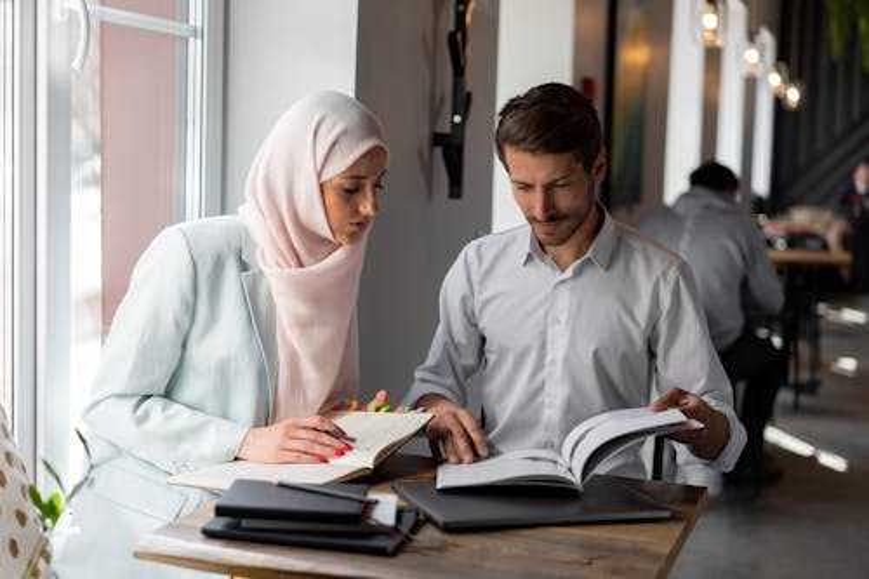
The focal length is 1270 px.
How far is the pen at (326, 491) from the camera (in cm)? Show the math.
Edge pixels: (277, 482), (377, 501)
True span across the view ≈ 14.4 cm
Apparent span = √((377 − 277)² + (501 − 482)²) = 102 px
Depth = focal length × true span ÷ apparent span = 1270 × 14.4 ÷ 102 = 179.3 cm
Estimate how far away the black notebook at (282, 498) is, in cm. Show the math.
Edge pixels: (216, 501), (369, 507)
True span across the view ≈ 20.8 cm
Apparent span = √((369 − 216)² + (507 − 501)²) = 153 px
Depth = focal length × true span ÷ apparent span = 1270 × 20.8 ÷ 153 = 172.7 cm
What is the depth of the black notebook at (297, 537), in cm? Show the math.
Edge pixels: (205, 536), (419, 525)
True span across the view ≈ 29.0 cm
Apparent span = √((419 − 205)² + (536 − 525)²) = 214 px
Depth = focal length × true span ÷ apparent span = 1270 × 29.0 ÷ 214 = 172.1 cm
